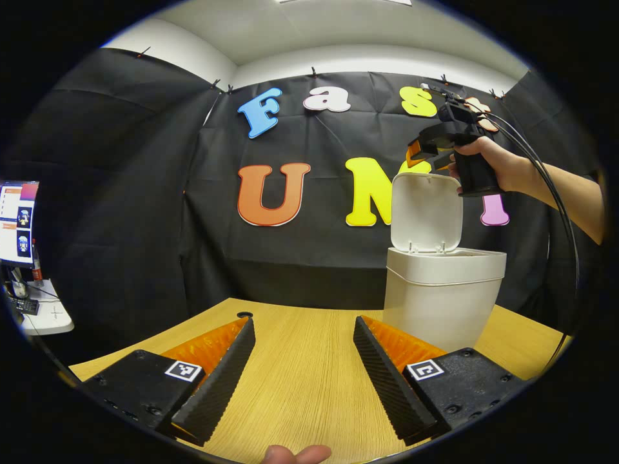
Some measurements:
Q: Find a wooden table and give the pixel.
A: column 297, row 374
